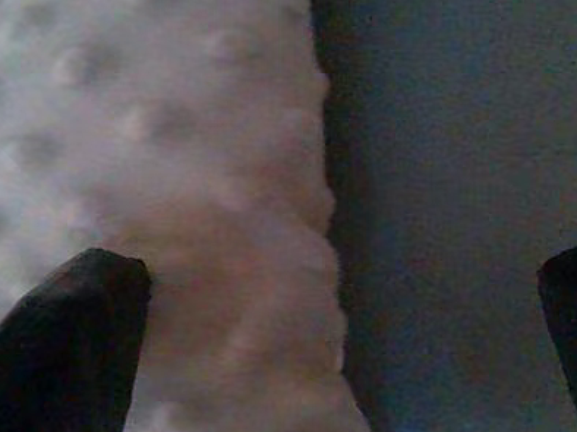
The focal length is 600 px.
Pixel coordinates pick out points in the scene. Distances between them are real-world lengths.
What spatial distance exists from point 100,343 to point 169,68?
55 millimetres

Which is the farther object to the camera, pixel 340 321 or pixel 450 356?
pixel 450 356

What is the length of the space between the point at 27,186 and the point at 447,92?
4.00 inches

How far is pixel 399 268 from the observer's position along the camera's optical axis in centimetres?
14.4

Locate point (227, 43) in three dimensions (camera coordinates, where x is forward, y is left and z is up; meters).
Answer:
(0.114, 0.011, 0.032)

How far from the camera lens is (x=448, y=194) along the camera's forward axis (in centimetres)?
14.6

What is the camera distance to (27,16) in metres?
0.12

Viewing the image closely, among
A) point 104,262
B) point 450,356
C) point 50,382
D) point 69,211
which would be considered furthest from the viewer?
point 450,356

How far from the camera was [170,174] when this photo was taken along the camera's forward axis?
0.11m

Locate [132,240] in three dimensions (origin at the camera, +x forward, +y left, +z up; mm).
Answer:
(106, 27, -4)

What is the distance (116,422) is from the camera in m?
0.09

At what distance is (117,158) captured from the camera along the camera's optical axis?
0.11 m

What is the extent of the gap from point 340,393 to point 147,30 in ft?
0.25

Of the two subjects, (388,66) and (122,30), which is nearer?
(122,30)

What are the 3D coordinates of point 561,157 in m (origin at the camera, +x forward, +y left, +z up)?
(0.144, -0.066, 0.014)

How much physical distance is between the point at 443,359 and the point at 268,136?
66mm

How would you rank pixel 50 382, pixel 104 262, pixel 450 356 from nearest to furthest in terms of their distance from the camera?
1. pixel 50 382
2. pixel 104 262
3. pixel 450 356

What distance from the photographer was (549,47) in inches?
5.95

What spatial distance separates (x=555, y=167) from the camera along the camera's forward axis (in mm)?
143

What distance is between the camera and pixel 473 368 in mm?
135

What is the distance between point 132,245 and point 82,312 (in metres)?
0.03

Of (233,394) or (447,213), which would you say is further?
(447,213)
